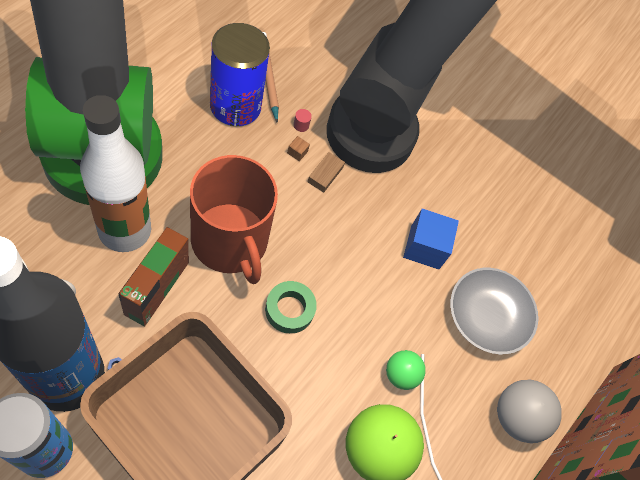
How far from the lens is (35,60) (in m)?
0.727

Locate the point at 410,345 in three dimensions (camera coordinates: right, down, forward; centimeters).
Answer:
(10.3, 12.1, 80.5)

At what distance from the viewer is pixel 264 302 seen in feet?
2.621

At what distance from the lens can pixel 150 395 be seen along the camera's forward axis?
0.732 metres

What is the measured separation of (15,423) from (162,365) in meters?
0.190

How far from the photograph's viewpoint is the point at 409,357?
75.5cm

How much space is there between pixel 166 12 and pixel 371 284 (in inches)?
18.42

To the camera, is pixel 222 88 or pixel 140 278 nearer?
pixel 140 278

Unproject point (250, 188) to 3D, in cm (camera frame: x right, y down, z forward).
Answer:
(-7.9, -5.8, 79.7)

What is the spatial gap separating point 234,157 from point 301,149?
14.5 centimetres

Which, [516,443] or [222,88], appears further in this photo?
[222,88]

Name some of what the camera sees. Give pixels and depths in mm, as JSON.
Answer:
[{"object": "mug", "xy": [233, 206], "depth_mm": 841}, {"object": "block", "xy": [326, 172], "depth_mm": 870}]

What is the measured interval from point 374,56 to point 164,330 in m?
0.374

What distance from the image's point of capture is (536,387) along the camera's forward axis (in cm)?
74.2

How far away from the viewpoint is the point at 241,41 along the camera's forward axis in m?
0.800

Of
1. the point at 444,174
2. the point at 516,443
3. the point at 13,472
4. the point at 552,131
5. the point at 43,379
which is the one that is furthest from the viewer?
the point at 552,131

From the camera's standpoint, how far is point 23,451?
1.869 ft

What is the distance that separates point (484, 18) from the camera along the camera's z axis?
3.434 feet
